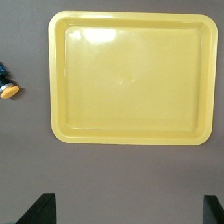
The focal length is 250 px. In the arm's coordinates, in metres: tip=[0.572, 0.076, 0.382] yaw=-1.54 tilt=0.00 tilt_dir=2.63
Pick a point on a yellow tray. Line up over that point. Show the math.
Yellow tray: pixel (134, 76)
Where the gripper would land: (141, 115)
Error right in the image ≈ -0.014 m
Error up in the image ≈ 0.086 m
Image right, in the arm's axes = (cos(yaw), sin(yaw)) = (cos(-1.54), sin(-1.54)) = (0.031, -1.000)
Image up, in the arm's axes = (-sin(yaw), cos(yaw)) = (1.000, 0.031)
Move = error right × image right + error up × image up = -0.014 × (0.031, -1.000) + 0.086 × (1.000, 0.031) = (0.086, 0.017) m
New position = tip + move = (0.572, 0.076) + (0.086, 0.017) = (0.658, 0.093) m
Length of the move = √(0.086² + 0.017²) = 0.088 m
Lined up to begin with (within 0.02 m)? 0.088 ≥ 0.02, so no
